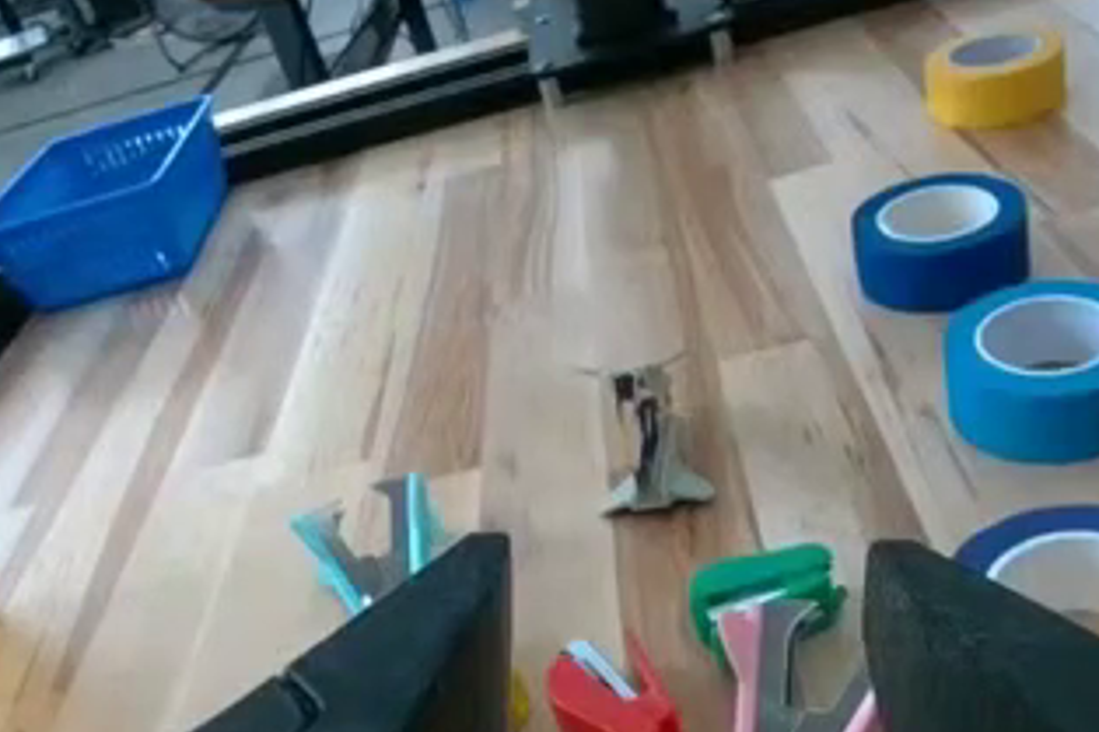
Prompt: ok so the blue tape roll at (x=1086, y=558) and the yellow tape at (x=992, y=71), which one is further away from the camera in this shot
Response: yellow tape

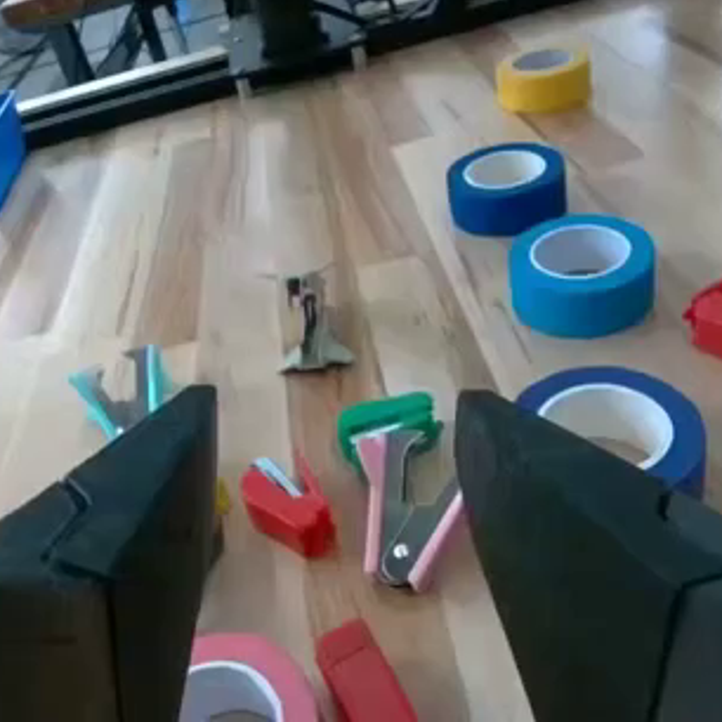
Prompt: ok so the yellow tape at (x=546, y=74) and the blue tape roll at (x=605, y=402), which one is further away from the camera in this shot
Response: yellow tape

